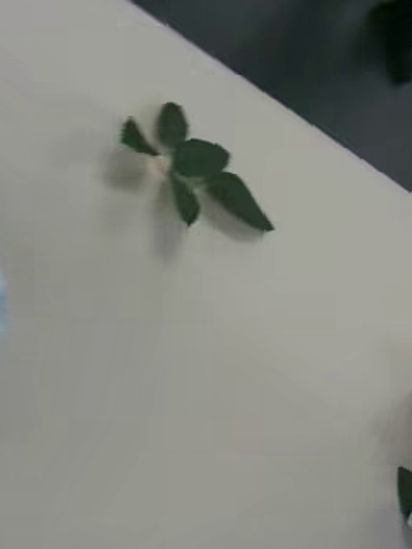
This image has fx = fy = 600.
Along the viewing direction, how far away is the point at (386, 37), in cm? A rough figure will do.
220 cm
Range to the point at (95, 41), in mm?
433 mm
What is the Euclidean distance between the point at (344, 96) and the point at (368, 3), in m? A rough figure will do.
0.48 m
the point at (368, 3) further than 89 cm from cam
Yep
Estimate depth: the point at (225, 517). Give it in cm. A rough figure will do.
39 cm
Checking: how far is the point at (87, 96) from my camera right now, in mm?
416 mm
